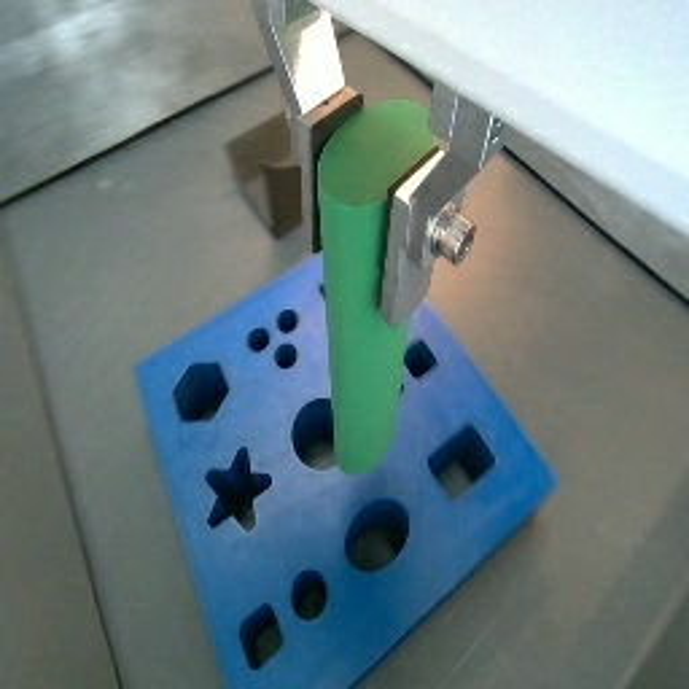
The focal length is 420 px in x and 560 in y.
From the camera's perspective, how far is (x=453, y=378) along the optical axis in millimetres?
320

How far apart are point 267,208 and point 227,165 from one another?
0.090 metres

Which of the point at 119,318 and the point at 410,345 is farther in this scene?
the point at 119,318

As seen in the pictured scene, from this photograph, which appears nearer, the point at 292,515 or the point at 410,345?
the point at 292,515

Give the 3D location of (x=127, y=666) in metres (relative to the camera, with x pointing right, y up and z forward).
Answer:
(-0.142, -0.163, 0.284)

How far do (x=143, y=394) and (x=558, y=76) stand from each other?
31.8 cm

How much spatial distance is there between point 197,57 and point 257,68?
0.272 feet

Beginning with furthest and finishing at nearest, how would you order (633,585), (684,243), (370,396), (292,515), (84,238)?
(84,238) > (684,243) > (633,585) > (292,515) > (370,396)

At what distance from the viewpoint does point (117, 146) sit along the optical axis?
1.768 ft

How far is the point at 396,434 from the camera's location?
11.85 inches

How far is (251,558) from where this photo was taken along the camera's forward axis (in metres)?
0.266

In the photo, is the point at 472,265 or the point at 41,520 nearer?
the point at 41,520

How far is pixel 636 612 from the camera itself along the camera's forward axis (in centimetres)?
29.1

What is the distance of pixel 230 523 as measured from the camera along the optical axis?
0.905 feet

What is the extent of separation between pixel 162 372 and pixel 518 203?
397 mm

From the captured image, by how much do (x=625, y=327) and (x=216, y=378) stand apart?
379 mm

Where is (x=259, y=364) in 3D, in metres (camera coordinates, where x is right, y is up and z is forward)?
(-0.060, -0.010, 0.330)

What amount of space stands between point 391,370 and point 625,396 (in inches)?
11.43

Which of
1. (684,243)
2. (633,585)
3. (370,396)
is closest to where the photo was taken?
(370,396)

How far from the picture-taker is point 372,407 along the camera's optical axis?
204 mm

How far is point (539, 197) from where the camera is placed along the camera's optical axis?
48.0cm

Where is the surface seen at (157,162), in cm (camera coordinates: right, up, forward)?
(-22.4, 17.4, 52.5)

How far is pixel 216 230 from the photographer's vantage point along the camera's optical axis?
1.537ft
